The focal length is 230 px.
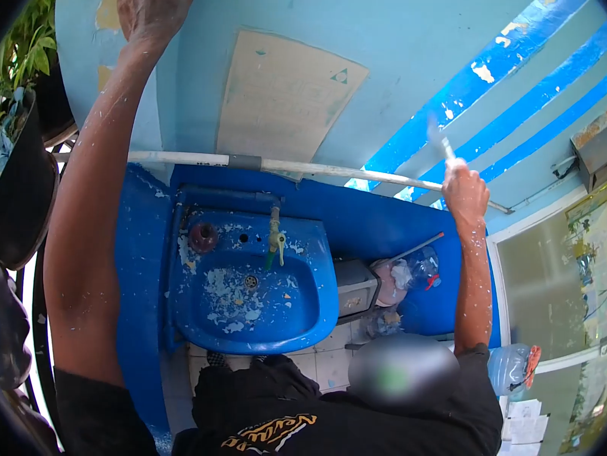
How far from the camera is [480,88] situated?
0.322 m

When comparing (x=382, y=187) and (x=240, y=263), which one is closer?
(x=382, y=187)

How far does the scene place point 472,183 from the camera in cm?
31.1

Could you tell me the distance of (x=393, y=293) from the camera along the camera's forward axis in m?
1.365

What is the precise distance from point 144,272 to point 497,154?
0.993 meters

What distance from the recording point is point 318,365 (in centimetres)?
149.0

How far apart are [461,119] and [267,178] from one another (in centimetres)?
52.6

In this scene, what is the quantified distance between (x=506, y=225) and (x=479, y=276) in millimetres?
972

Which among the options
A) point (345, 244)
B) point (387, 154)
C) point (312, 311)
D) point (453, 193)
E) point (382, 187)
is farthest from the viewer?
point (345, 244)

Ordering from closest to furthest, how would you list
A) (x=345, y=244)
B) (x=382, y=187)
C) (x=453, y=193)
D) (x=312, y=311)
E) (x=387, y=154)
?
(x=453, y=193) < (x=387, y=154) < (x=382, y=187) < (x=312, y=311) < (x=345, y=244)

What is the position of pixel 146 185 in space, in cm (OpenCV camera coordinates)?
(-35.3, -9.1, 42.8)

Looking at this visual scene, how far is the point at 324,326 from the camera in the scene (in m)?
0.745

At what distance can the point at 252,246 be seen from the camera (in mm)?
754

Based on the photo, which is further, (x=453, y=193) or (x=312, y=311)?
(x=312, y=311)

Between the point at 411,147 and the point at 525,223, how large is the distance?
0.914 metres

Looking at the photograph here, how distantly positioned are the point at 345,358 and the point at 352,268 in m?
0.899

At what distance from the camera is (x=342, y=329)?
163.5cm

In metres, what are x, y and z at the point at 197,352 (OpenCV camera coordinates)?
(-0.674, 0.781, 1.210)

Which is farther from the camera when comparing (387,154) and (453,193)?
(387,154)

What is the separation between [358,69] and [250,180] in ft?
1.324

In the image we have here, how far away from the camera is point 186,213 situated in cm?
68.5

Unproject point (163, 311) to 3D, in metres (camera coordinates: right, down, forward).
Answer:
(-0.327, 0.196, 0.447)

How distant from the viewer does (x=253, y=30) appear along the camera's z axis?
0.236m
